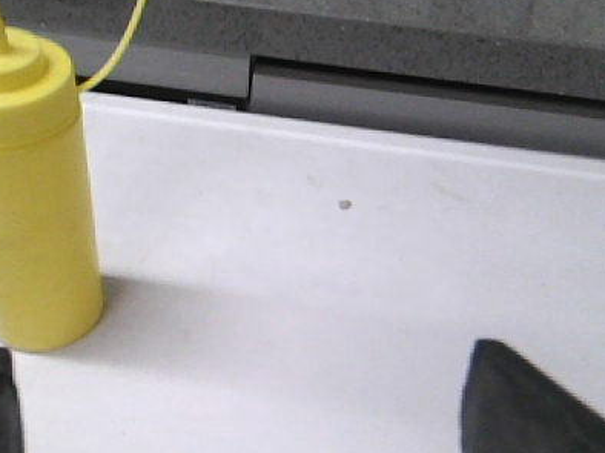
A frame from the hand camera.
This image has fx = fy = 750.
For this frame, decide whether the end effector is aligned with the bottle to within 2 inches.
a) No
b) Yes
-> a
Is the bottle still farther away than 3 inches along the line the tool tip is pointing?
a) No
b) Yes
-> b
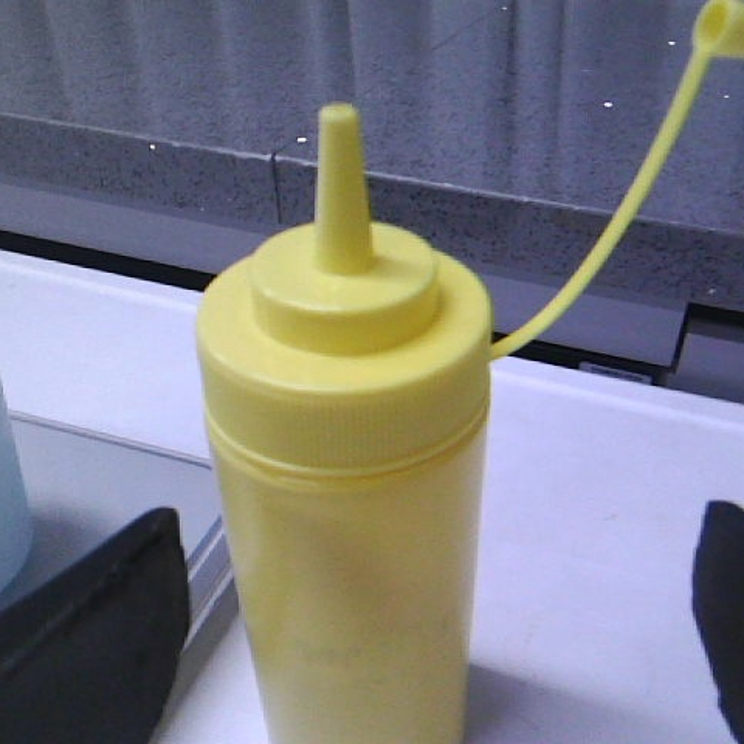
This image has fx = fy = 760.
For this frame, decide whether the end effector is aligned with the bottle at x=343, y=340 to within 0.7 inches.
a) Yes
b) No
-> b
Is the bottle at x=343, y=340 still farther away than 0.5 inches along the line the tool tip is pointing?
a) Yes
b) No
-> a
